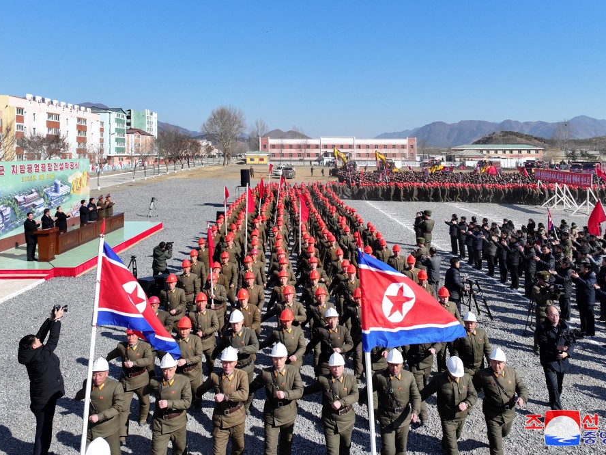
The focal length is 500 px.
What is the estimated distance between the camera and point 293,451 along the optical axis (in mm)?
5738

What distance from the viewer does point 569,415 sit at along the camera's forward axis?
20.5 ft

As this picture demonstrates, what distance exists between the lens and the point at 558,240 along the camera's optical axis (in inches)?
541

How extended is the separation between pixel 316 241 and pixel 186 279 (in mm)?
5900

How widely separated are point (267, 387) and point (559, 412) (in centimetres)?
364

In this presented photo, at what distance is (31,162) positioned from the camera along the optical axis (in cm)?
1751

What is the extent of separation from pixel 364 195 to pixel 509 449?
102ft

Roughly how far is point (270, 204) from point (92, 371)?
58.2 feet

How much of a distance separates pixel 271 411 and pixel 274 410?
0.05m

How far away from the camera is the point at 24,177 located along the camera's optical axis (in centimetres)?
1704

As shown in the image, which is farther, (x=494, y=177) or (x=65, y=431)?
(x=494, y=177)

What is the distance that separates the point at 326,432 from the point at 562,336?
11.3ft

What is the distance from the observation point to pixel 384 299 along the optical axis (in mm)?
4789

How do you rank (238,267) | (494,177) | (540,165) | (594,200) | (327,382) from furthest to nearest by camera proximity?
(540,165), (494,177), (594,200), (238,267), (327,382)

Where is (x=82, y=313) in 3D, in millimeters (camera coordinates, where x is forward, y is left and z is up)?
(10473, 4608, -1790)

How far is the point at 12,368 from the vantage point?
7.82 m

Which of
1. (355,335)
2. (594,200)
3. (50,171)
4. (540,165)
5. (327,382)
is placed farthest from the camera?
(540,165)

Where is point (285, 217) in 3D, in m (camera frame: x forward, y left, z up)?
(19.05, 0.66, 0.38)

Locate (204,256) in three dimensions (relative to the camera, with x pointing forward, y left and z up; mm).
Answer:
(11511, 2273, -670)

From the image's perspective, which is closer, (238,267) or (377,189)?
(238,267)

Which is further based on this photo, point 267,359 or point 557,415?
point 267,359

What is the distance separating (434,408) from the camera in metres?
6.77

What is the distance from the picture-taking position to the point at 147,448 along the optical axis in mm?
5804
